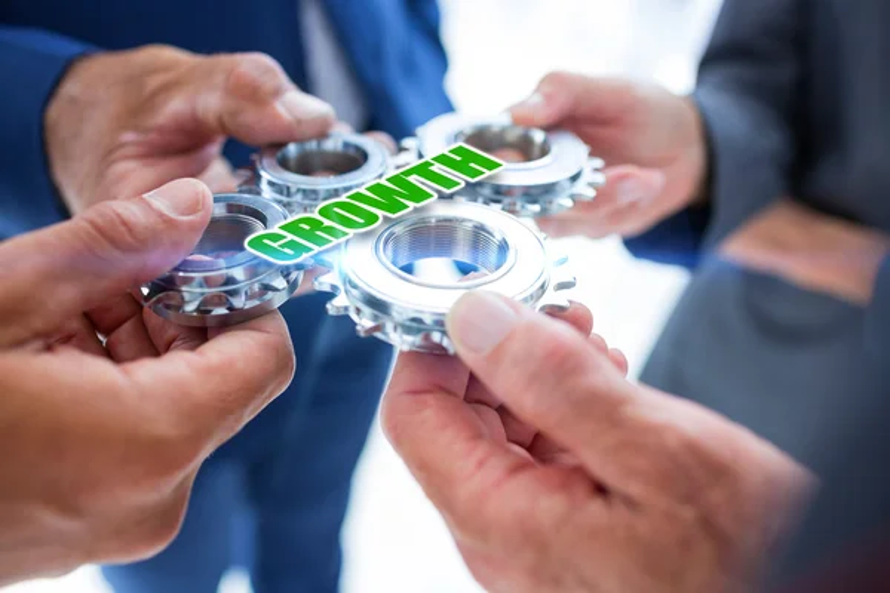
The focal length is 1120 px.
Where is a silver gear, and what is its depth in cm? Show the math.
Pixel: (430, 301)
Endpoints: (318, 289), (564, 257)
Span in pixels = √((564 - 318)² + (289 - 257)²) = 248 px
Physical span ≈ 6.7 cm
Distance from the camera = focal length × physical span / span in pixels = 1120 × 6.7 / 248 = 30.3 cm
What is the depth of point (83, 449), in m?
0.268
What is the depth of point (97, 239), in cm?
27.7
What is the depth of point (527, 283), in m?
0.293
